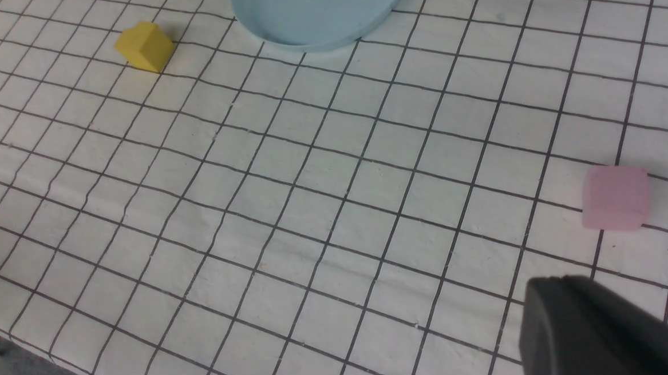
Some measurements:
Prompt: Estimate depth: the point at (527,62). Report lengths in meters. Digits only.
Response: 0.441

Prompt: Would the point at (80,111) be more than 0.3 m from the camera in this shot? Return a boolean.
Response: True

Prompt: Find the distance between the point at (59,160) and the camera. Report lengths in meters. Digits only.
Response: 0.538

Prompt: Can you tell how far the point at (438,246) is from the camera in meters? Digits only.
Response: 0.392

